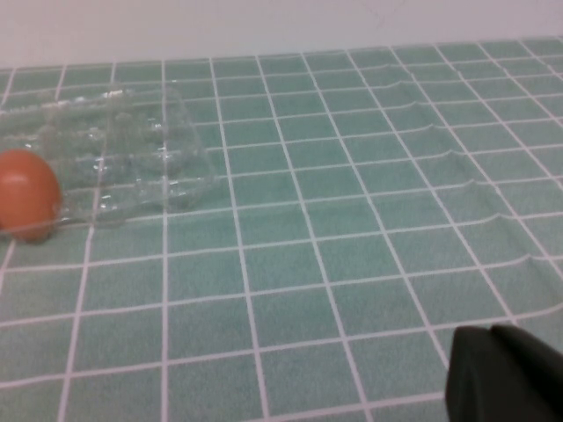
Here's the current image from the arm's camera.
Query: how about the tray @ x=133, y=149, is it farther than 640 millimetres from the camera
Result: no
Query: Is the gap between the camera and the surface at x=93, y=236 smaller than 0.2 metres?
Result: no
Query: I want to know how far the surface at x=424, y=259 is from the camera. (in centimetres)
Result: 35.4 centimetres
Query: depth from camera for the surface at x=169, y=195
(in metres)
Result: 0.386 metres
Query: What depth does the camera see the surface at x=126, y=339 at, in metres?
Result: 0.299 metres
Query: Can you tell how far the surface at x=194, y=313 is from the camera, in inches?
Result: 12.3 inches
